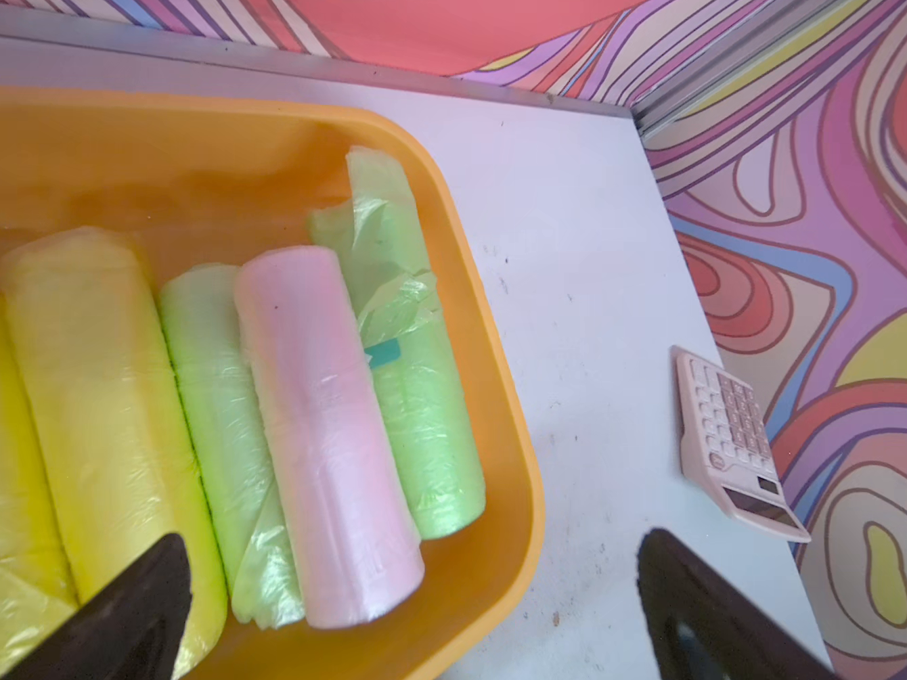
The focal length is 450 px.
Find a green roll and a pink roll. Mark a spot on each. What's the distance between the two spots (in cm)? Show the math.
Green roll: pixel (373, 233), depth ≈ 20.7 cm
Pink roll: pixel (355, 537), depth ≈ 16.7 cm
Gap across the image ≈ 11.1 cm
Depth gap = 20.7 - 16.7 = 4.0 cm
Straight-line distance = √(gap across the image² + depth gap²) = √(11.1² + 4.0²) = 11.8 cm
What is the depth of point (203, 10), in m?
0.299
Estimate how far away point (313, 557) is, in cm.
16.8
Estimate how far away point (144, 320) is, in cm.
18.5
